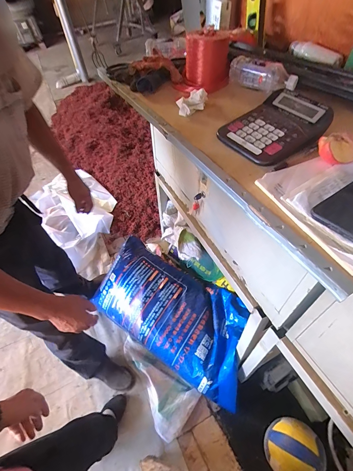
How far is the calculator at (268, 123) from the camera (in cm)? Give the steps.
Endpoints: (217, 136), (333, 112)
Physical size: about 22.0 cm
Size in pixels = sqrt((333 - 217)^2 + (136 - 112)^2) = 118 px
Focal length: about 250 px
Distance from the camera = focal length * physical size / size in pixels = 250 * 22.0 / 118 = 46.6 cm
